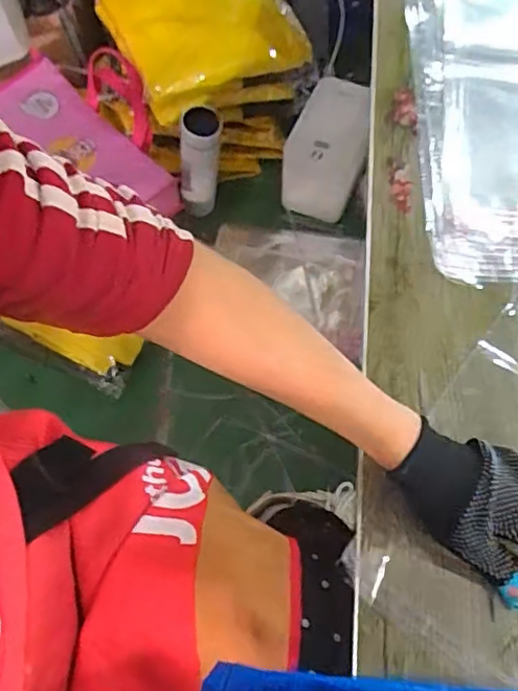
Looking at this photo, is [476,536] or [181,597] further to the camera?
[181,597]

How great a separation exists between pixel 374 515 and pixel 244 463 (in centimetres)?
50.1

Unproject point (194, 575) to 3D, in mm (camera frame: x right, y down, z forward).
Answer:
(-49, 173, 455)

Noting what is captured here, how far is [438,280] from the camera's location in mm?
529

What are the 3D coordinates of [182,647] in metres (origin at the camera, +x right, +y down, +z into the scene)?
(-0.056, 0.224, 0.448)

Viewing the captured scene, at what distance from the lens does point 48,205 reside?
0.967 feet

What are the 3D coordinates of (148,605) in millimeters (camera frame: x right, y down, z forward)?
(-83, 196, 457)

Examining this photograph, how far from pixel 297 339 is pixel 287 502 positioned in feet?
1.548

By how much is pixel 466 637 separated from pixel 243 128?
34.84 inches

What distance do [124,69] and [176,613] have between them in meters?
0.773

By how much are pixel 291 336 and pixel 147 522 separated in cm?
19.0

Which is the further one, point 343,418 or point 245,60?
point 245,60

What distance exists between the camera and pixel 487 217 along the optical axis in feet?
1.848

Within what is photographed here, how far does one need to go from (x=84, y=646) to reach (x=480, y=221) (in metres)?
0.488

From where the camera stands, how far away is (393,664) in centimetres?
39.8

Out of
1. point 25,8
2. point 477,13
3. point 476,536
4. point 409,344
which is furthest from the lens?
point 25,8

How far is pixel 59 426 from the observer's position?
51.5 centimetres

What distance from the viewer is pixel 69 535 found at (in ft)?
1.478

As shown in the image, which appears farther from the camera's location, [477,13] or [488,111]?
[477,13]

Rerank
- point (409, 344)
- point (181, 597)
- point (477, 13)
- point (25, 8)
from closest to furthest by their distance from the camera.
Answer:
1. point (181, 597)
2. point (409, 344)
3. point (477, 13)
4. point (25, 8)

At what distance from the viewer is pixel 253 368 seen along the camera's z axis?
1.343ft

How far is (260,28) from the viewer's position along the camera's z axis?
0.896m

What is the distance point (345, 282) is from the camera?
1051 mm
